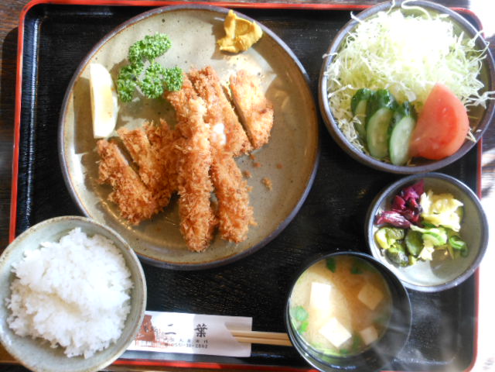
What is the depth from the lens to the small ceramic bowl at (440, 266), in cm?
39.7
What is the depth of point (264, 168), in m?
0.39
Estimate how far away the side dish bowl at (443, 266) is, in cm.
39.7
